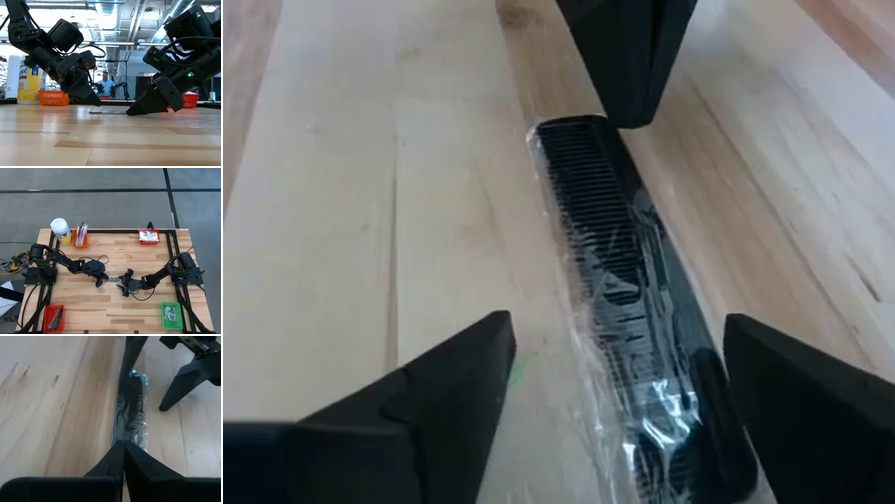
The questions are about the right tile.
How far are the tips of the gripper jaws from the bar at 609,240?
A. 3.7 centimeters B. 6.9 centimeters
A
